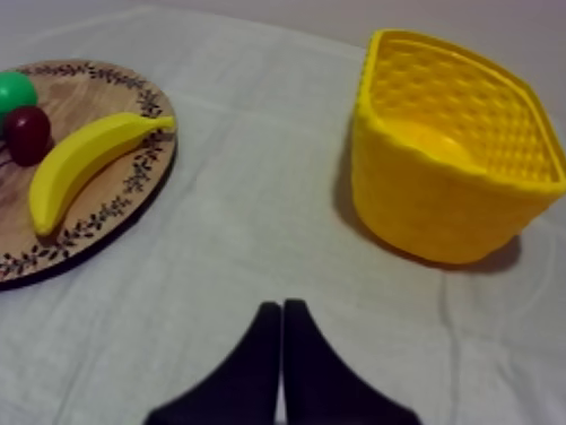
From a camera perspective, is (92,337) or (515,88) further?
(515,88)

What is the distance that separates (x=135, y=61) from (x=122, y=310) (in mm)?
330

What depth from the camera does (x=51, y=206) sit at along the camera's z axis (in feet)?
0.92

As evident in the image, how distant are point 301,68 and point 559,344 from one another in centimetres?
41.7

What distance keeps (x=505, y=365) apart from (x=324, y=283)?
152 millimetres

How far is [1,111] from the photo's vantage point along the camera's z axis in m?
0.34

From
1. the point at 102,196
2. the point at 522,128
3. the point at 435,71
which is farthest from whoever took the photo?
the point at 435,71

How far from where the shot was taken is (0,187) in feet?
1.05

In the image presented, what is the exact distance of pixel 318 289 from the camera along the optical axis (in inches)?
12.09

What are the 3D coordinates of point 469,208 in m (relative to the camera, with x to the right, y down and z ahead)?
(0.125, -0.003, 0.276)

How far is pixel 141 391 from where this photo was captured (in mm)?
236

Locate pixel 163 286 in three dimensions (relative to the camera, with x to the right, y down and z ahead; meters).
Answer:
(-0.081, 0.050, 0.288)

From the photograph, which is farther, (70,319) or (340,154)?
(340,154)

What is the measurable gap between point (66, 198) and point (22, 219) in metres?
0.04

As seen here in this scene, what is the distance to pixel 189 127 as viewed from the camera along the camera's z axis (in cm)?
40.9

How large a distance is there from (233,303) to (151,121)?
17.0cm

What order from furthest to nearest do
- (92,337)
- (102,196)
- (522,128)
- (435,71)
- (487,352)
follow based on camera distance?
(435,71)
(522,128)
(102,196)
(487,352)
(92,337)

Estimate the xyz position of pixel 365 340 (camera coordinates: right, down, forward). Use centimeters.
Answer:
(5.5, 8.6, 28.3)

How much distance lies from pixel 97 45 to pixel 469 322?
52.1 cm

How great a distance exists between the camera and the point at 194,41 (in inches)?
20.96

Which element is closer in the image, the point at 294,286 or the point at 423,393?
the point at 423,393

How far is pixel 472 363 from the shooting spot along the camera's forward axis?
28.0cm

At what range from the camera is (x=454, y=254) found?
1.050 feet
